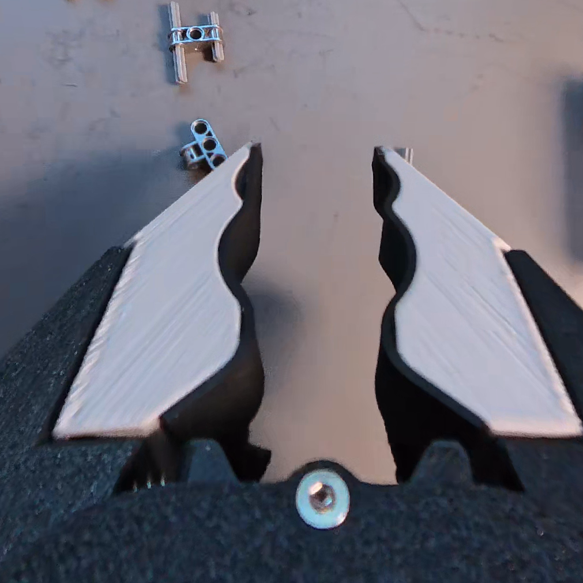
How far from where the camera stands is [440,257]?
0.299 ft

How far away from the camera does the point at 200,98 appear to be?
7.32 inches

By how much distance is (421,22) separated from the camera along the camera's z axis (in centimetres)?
19.5

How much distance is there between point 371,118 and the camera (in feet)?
0.62

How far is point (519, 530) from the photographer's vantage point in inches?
2.12

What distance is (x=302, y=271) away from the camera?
18.0 centimetres

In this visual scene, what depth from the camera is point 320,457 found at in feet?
0.57

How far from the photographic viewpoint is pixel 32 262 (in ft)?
0.58

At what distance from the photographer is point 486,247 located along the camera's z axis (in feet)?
0.30
